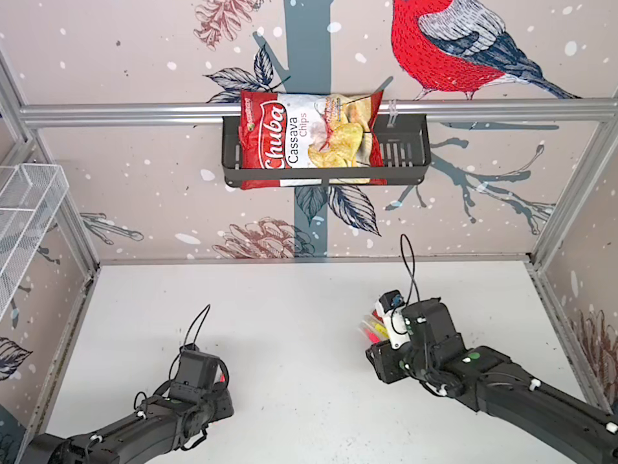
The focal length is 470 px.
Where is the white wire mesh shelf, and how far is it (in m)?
(19, 212), 0.892 m
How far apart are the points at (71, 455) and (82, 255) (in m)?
0.84
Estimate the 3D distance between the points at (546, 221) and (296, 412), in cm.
80.0
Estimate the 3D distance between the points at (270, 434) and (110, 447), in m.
0.48
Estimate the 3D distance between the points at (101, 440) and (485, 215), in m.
1.03
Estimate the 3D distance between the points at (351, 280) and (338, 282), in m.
0.03
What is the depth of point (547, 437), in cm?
63.2
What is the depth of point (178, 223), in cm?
119.7
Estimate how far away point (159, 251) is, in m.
1.26
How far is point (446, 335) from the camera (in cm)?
67.3
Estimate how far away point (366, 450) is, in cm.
91.2
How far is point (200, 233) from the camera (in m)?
1.21
